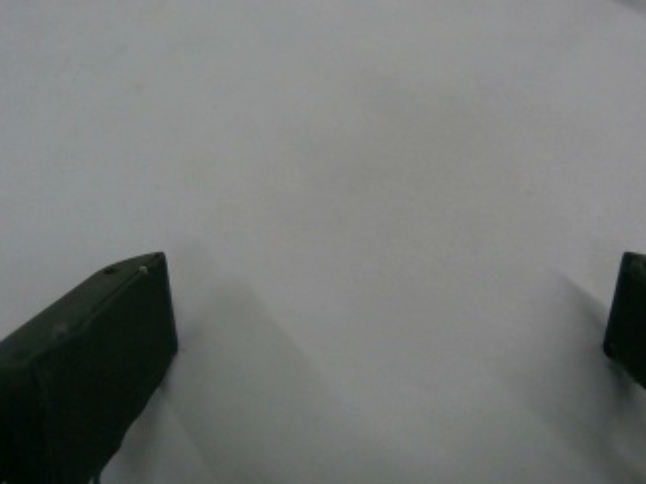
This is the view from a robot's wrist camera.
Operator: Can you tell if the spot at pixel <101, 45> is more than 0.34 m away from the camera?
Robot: Nope
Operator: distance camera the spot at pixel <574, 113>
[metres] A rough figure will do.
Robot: ~0.12 m
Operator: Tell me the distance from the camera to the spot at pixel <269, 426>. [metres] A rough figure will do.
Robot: ~0.09 m
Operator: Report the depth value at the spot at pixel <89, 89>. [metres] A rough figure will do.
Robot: ~0.13 m
